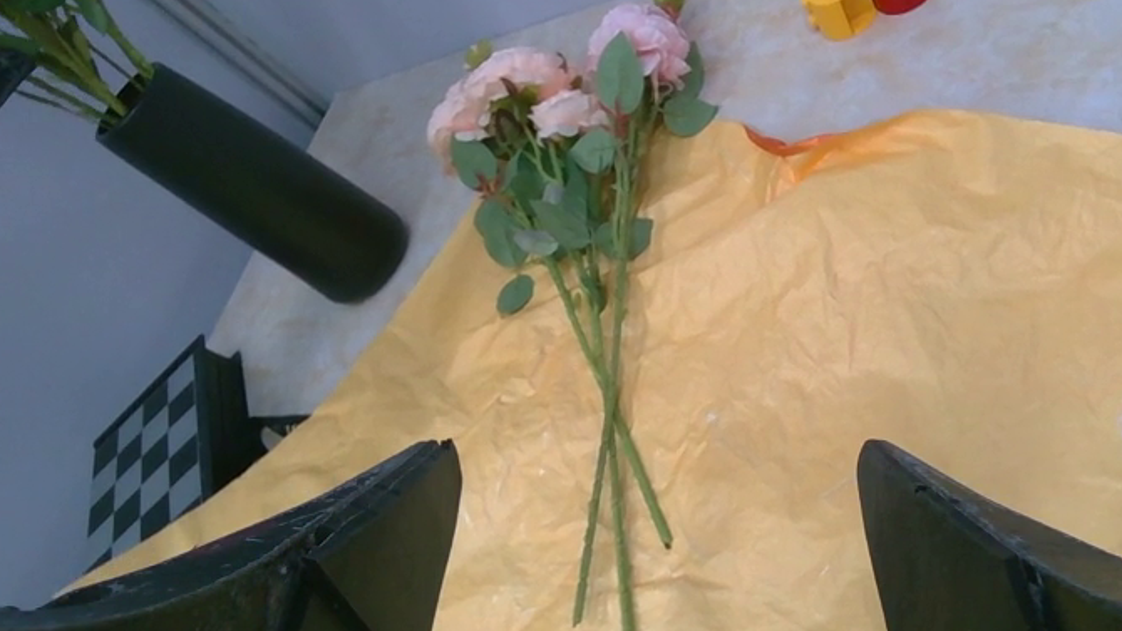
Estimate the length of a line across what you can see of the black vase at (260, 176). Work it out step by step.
Physical size ≈ 8.2 cm
Edge pixels: (226, 229), (286, 139)
Apparent size = sqrt((286 - 226)^2 + (229 - 139)^2) = 108 px
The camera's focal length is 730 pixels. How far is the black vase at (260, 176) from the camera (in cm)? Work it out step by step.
Distance from the camera = focal length * physical size / apparent size = 730 * 8.2 / 108 = 55.4 cm
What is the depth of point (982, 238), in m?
0.357
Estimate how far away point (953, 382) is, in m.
0.340
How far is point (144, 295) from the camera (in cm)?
75.4
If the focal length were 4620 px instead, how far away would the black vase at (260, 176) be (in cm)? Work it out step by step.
Distance from the camera = focal length * physical size / apparent size = 4620 * 8.2 / 108 = 350.8 cm
